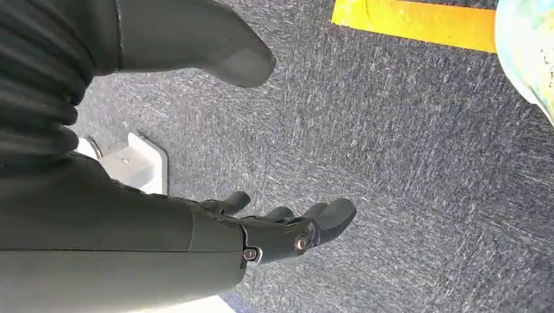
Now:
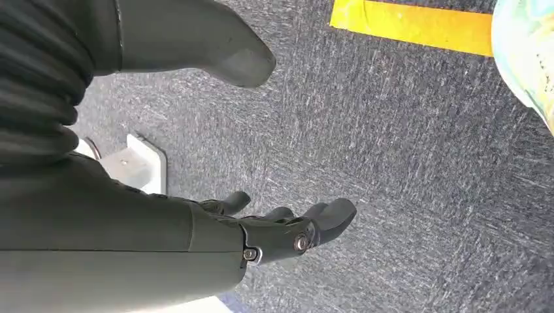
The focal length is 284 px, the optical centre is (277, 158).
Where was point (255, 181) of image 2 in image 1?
[256, 179]
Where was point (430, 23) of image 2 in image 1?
[433, 20]
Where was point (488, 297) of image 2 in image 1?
[490, 295]
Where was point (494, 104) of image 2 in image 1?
[497, 101]
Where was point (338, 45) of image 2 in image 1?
[339, 43]
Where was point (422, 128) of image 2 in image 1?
[424, 126]
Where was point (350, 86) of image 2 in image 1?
[352, 83]
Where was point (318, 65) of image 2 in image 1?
[319, 62]
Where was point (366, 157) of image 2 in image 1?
[368, 155]
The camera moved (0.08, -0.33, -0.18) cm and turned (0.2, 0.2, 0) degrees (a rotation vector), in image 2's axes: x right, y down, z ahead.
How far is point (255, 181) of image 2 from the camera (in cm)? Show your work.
Match in image 1: (256, 179)
Lens distortion: small
Without the rotation = (256, 179) rotated by (-0.2, -0.2, 0) degrees = (255, 180)
Parallax in y = 180 - 181 = -1 px, too small to triangulate
Depth ≈ 86.8 cm
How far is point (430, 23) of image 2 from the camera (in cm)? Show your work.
Match in image 1: (433, 20)
Lens distortion: small
Without the rotation = (433, 20) rotated by (-0.2, -0.2, 0) degrees = (431, 21)
Parallax in y = 21 - 23 = -2 px, too small to triangulate
Depth ≈ 48.3 cm
